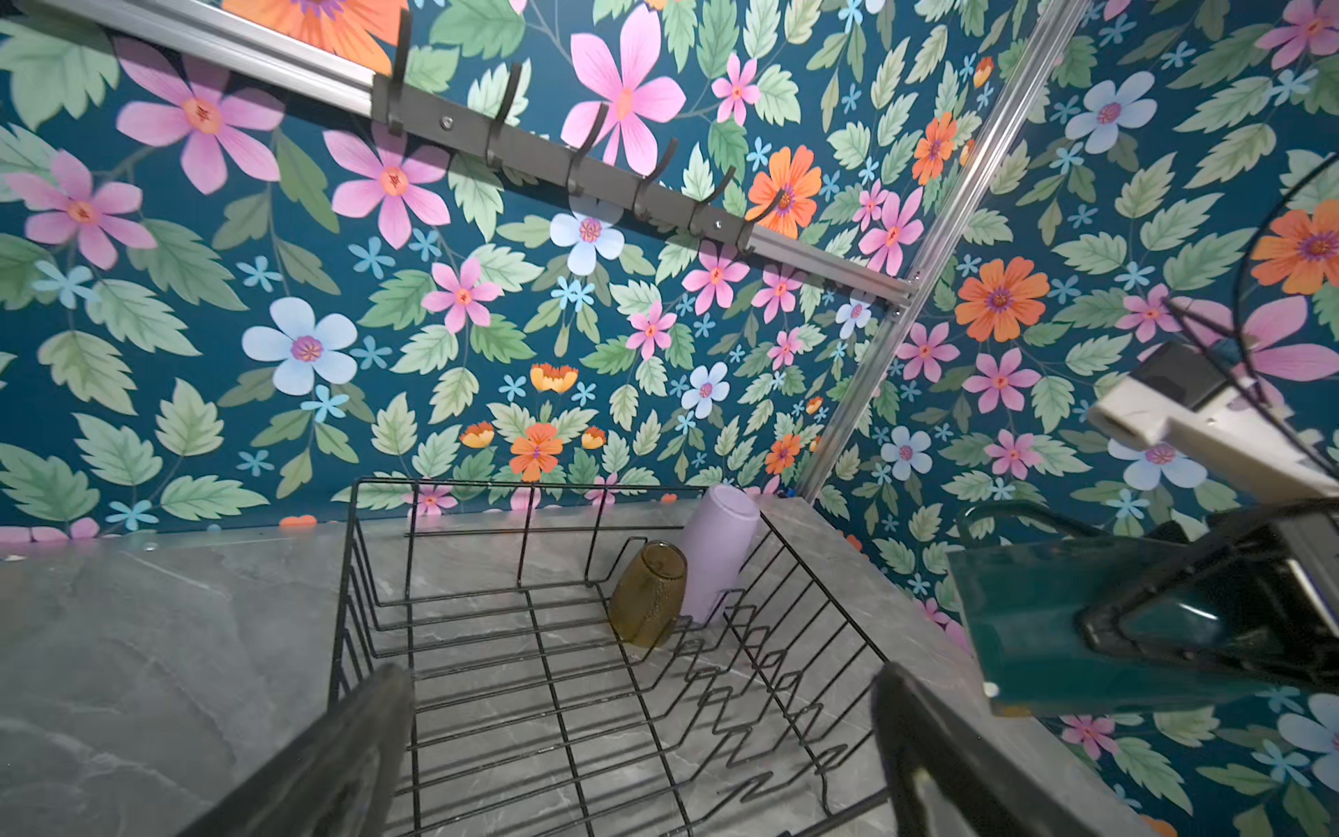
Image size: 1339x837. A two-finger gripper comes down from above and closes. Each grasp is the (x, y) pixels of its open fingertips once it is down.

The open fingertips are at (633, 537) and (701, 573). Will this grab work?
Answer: No

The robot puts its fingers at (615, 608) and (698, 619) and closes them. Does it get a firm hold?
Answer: No

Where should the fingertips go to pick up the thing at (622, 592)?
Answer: [[616, 566], [691, 606]]

